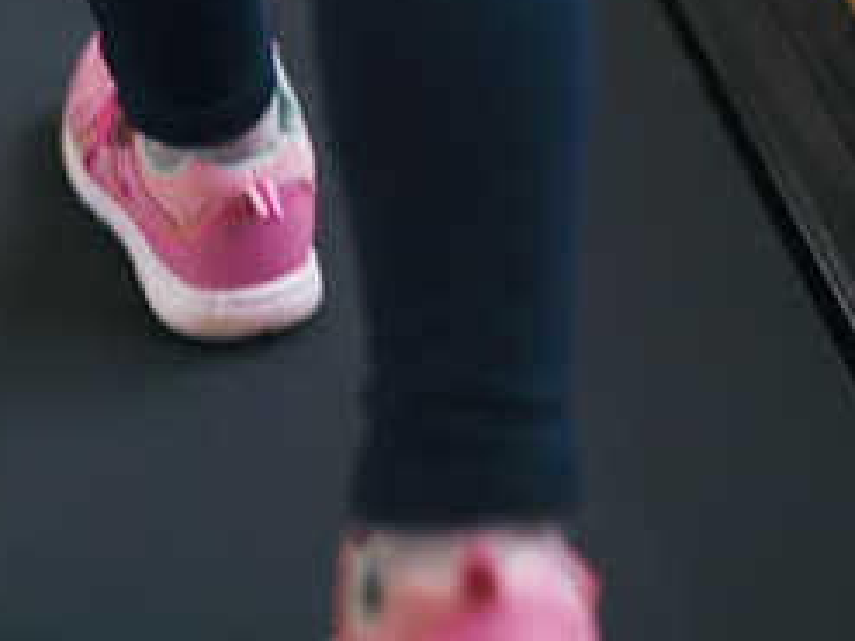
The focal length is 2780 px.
With the spot at (451, 84) set to zero depth, the pink sneaker at (199, 213) sits at 318 millimeters.
With the spot at (451, 479) set to zero depth, the spot at (268, 535) sits at 289 millimeters.
The depth of the white shoe sole at (199, 299) is 1159 millimeters.
The white shoe sole at (199, 299) and the spot at (718, 150) sit about 266 millimeters from each other.
